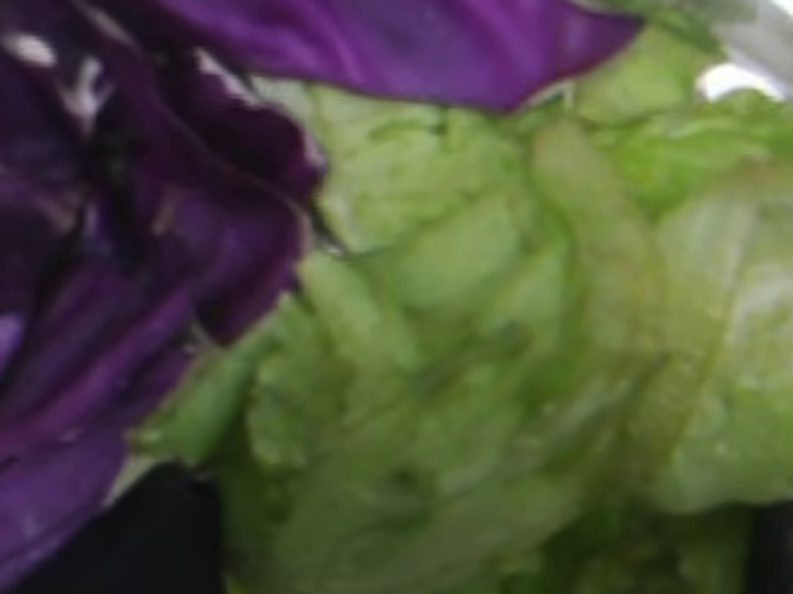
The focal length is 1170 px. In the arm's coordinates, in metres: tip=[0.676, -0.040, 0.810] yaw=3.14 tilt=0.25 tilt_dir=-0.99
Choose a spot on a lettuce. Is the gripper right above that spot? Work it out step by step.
Lettuce: pixel (676, 390)
Spot straight below the gripper: (489, 543)
Offset right in the image ≈ 0.018 m
Offset up in the image ≈ 0.018 m
Image right, in the arm's axes = (cos(yaw), sin(yaw)) = (cos(3.14), sin(3.14)) = (-1.000, 0.002)
Image up, in the arm's axes = (-sin(yaw), cos(yaw)) = (-0.002, -1.000)
Move = offset right × image right + offset up × image up = 0.018 × (-1.000, 0.002) + 0.018 × (-0.002, -1.000) = (-0.018, -0.018) m
Target = tip + move = (0.676, -0.040) + (-0.018, -0.018) = (0.658, -0.058) m
Length of the move = √((-0.018)² + (-0.018)²) = 0.025 m
Lined up (within 0.02 m)? 0.025 ≥ 0.02, so no
